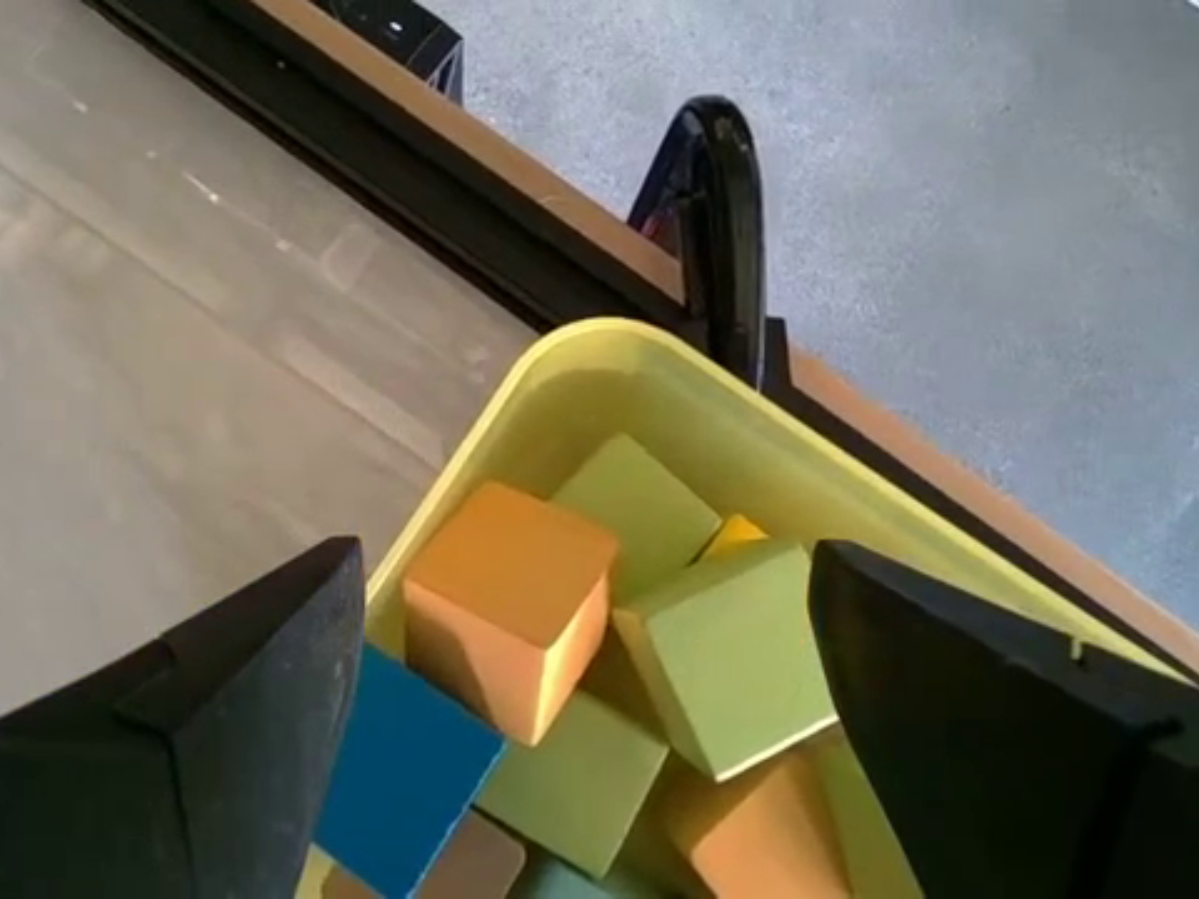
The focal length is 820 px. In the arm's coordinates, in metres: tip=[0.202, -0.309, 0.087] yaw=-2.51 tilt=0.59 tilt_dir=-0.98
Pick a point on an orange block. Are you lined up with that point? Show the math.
Orange block: pixel (750, 827)
Going straight down, the gripper lands at: (560, 600)
Offset right in the picture ≈ 0.037 m
Offset up in the picture ≈ -0.041 m
Picture right, in the arm's axes = (cos(yaw), sin(yaw)) = (cos(-2.51), sin(-2.51)) = (-0.807, -0.590)
Picture up, in the arm's axes = (-sin(yaw), cos(yaw)) = (0.590, -0.807)
Move = offset right × picture right + offset up × picture up = 0.037 × (-0.807, -0.590) + (-0.041) × (0.590, -0.807) = (-0.054, 0.011) m
Target = tip + move = (0.202, -0.309) + (-0.054, 0.011) = (0.148, -0.298) m
Distance to move = √((-0.054)² + 0.011²) = 0.055 m
Lined up (within 0.02 m)? 0.055 ≥ 0.02, so no
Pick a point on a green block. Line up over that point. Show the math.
Green block: pixel (568, 785)
Going straight down, the gripper lands at: (560, 600)
Offset right in the picture ≈ 0.004 m
Offset up in the picture ≈ -0.032 m
Picture right, in the arm's axes = (cos(yaw), sin(yaw)) = (cos(-2.51), sin(-2.51)) = (-0.807, -0.590)
Picture up, in the arm's axes = (-sin(yaw), cos(yaw)) = (0.590, -0.807)
Move = offset right × picture right + offset up × picture up = 0.004 × (-0.807, -0.590) + (-0.032) × (0.590, -0.807) = (-0.022, 0.023) m
Target = tip + move = (0.202, -0.309) + (-0.022, 0.023) = (0.180, -0.286) m
Distance to move = √((-0.022)² + 0.023²) = 0.032 m
Lined up before moving (within 0.02 m)? 0.032 ≥ 0.02, so no
